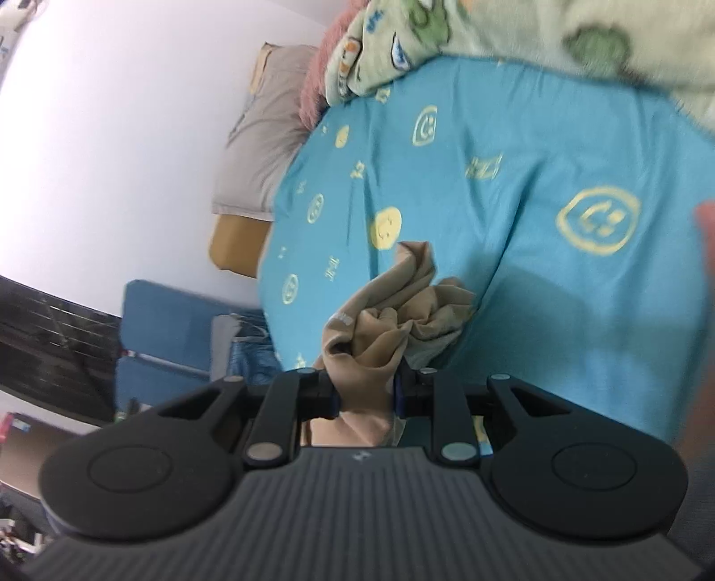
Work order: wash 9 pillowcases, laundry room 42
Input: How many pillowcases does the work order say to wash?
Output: 9 pillowcases
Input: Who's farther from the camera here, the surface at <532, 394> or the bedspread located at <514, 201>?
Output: the bedspread located at <514, 201>
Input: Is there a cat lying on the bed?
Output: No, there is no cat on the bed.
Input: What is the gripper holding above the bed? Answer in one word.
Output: Cloth
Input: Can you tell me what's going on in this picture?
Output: A black two-jawed gripper is pinching a crumpled beige cloth over a bed with a blue sheet printed with yellow smiley faces. A grey pillow and a patterned, pale green blanket are also on the bed. Beyond it are a white wall and a blue chair-like piece of furniture with clothing on it.
